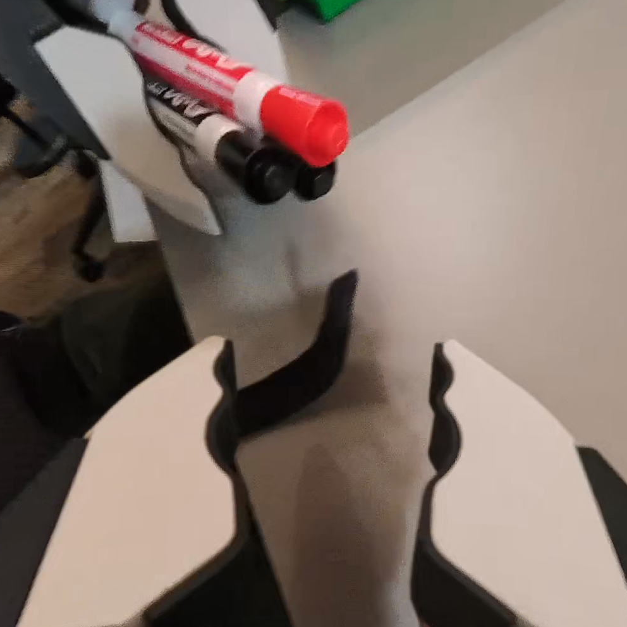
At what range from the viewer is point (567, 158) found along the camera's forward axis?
212mm

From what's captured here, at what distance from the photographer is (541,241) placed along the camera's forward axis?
0.650 feet

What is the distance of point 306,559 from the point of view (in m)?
0.172

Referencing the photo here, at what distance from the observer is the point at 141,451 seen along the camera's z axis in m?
0.089

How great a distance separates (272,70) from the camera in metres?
0.221

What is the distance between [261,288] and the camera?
238 mm

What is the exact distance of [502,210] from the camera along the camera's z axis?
21.1 centimetres

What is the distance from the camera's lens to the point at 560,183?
8.17 inches
